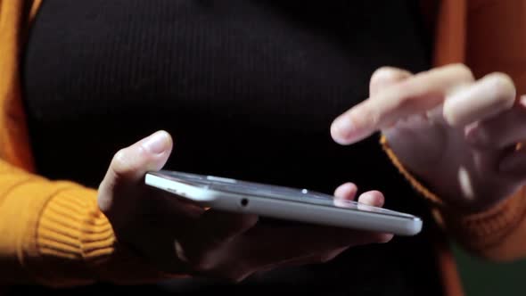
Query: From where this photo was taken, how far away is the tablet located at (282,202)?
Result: 38 centimeters
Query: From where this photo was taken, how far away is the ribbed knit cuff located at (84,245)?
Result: 52 centimeters
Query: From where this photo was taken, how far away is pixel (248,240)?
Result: 47 centimeters
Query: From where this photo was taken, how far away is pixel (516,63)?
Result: 66 centimeters
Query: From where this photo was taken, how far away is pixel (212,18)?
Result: 58 centimeters
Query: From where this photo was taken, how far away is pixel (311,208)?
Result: 38 centimeters
